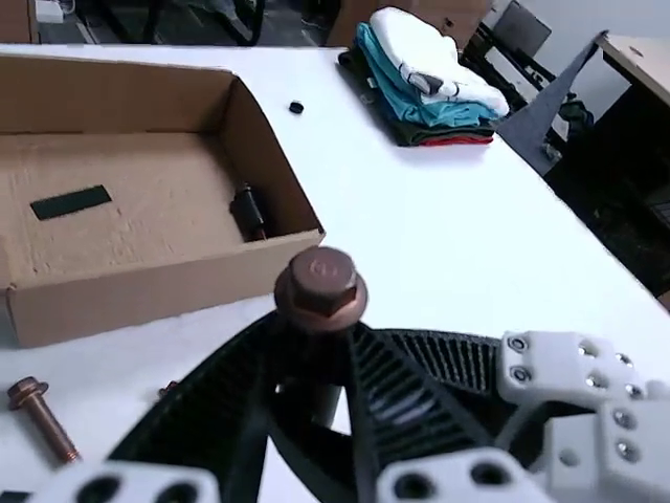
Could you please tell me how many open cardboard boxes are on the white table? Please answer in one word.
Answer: One
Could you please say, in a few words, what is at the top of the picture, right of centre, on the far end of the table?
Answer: A stack of folded fabric, probably clothes
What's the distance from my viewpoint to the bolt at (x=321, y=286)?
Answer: 11.1 centimeters.
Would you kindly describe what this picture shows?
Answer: A black-fingered gripper holds a copper-coloured flanged bolt above a white table, with an open cardboard box to the left and a stack of folded cloth items near the far edge.
